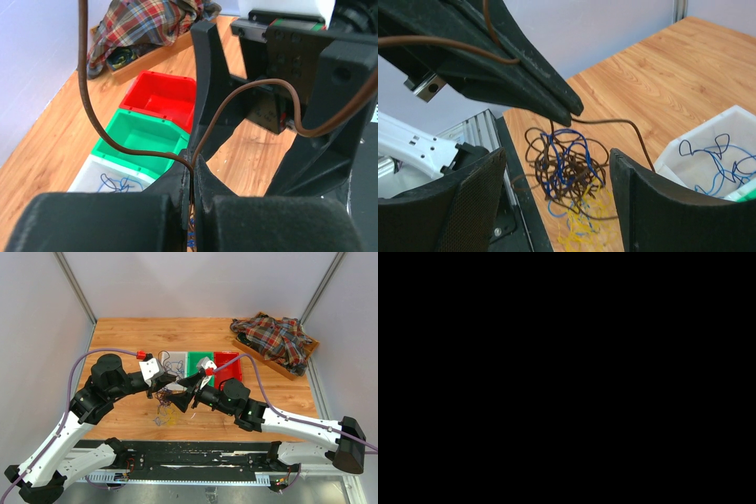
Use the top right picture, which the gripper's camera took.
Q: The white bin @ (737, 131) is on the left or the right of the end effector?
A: right
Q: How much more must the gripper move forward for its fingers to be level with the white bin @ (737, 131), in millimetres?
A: 169 mm
